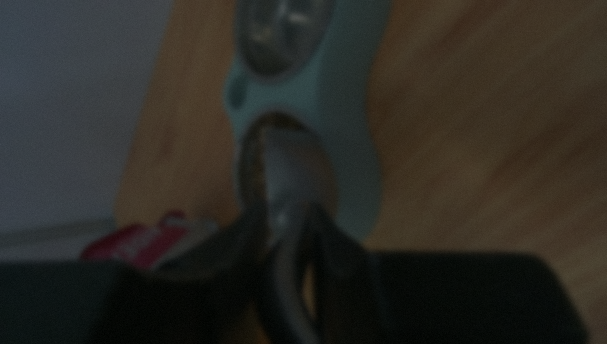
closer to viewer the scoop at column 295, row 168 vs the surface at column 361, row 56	the scoop at column 295, row 168
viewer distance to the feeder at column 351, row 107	25.5 cm
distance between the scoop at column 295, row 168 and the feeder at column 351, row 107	10.8 cm
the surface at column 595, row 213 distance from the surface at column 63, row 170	88.2 cm
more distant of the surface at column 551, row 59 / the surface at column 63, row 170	the surface at column 63, row 170
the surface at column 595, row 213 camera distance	16.7 cm
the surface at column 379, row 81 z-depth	25.7 cm
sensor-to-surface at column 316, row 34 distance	23.3 cm
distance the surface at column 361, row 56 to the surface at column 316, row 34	4.3 cm
